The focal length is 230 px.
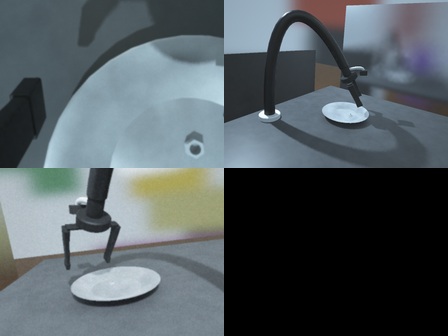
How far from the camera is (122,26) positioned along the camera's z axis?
0.200m

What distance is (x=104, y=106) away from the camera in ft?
0.606

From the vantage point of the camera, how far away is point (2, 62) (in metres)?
0.207

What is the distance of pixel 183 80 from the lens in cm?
18.5

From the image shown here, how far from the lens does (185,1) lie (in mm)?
196

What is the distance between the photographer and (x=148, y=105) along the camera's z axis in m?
0.191

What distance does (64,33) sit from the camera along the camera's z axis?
0.203m

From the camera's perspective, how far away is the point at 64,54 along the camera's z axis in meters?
0.203
